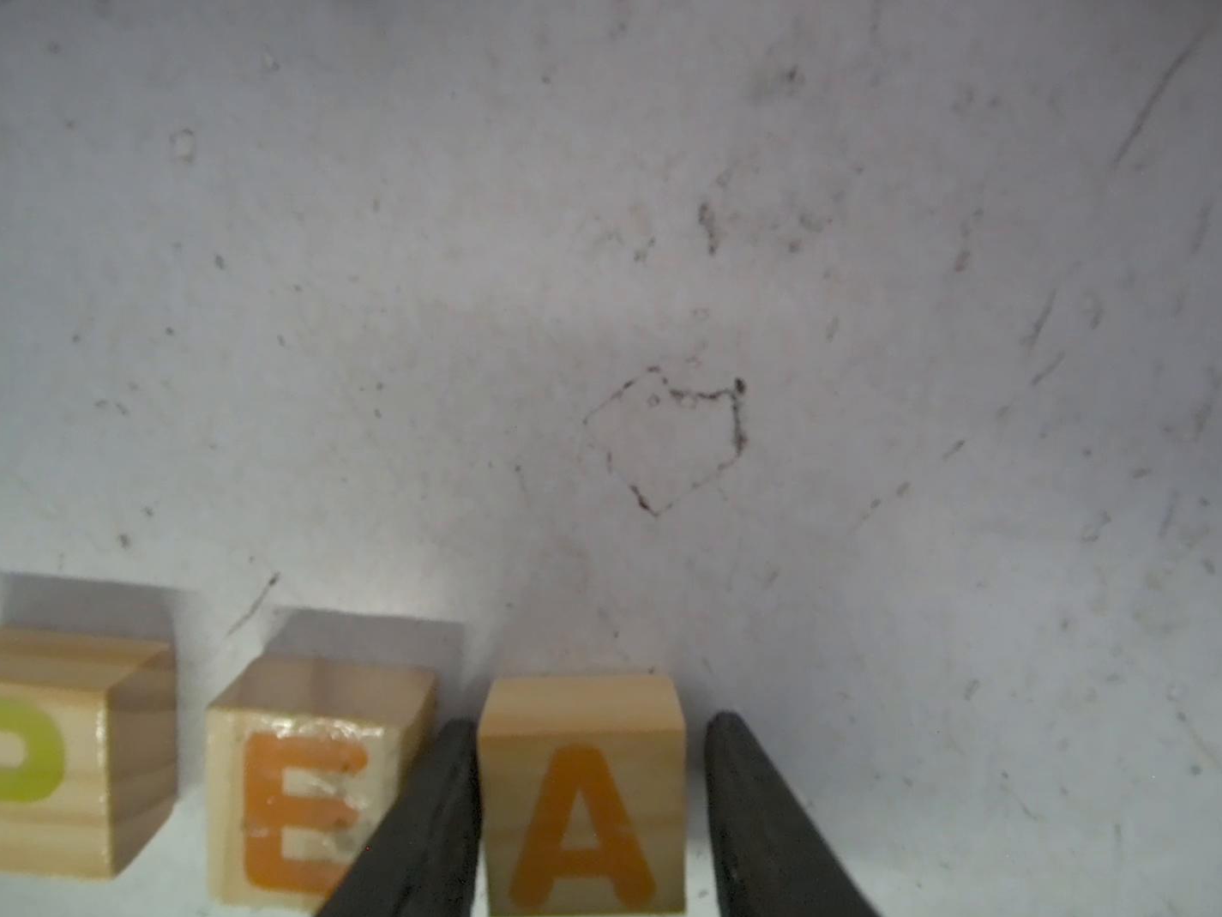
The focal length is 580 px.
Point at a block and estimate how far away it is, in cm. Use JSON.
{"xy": [583, 800], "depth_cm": 8.4}
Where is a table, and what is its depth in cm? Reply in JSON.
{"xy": [667, 275], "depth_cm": 8.9}
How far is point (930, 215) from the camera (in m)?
0.087
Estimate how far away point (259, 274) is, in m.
0.089
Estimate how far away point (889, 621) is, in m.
0.096
